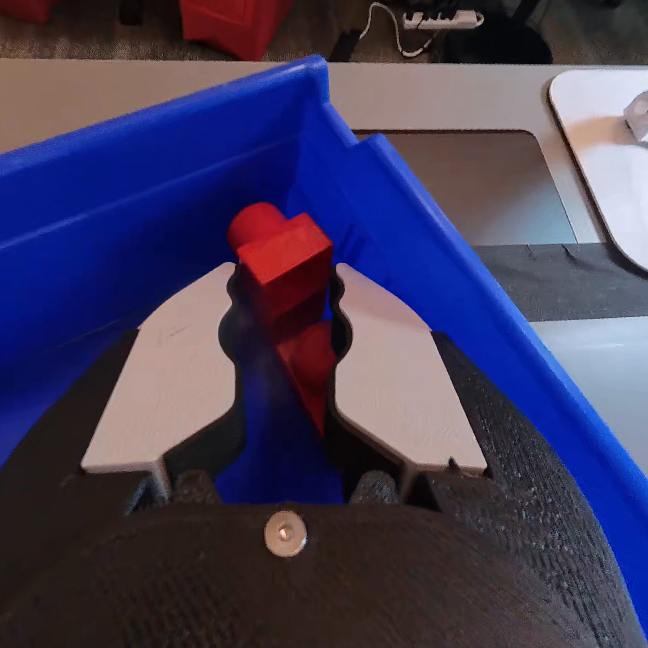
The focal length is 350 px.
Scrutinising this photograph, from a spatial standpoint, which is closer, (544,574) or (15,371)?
(544,574)

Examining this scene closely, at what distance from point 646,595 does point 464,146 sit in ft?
0.767

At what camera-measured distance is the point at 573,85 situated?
265 mm

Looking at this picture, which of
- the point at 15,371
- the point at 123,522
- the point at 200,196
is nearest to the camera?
the point at 123,522

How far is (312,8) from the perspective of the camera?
1.285 m

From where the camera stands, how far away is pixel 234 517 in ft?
0.175

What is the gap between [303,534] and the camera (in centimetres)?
5.4

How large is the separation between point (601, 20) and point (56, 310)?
2254 mm

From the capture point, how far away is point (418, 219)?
0.102 meters

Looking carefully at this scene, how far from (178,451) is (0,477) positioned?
29 millimetres

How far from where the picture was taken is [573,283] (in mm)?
225

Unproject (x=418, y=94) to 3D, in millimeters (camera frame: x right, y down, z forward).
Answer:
(66, -166, 248)

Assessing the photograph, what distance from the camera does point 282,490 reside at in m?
0.167

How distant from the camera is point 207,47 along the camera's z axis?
3.793 ft

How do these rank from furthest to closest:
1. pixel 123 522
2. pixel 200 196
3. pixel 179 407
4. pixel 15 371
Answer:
1. pixel 15 371
2. pixel 200 196
3. pixel 179 407
4. pixel 123 522

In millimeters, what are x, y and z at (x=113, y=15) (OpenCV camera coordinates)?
(-783, -1147, 1129)

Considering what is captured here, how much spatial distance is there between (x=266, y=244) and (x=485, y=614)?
109mm

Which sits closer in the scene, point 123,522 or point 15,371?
point 123,522

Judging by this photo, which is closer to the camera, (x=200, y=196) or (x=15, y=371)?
(x=200, y=196)

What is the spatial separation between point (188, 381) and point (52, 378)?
0.131 m

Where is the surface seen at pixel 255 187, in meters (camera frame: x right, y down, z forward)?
(-0.029, -0.057, 0.140)

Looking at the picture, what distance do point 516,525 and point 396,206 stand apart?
0.081 meters

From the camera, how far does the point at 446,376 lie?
0.086 m
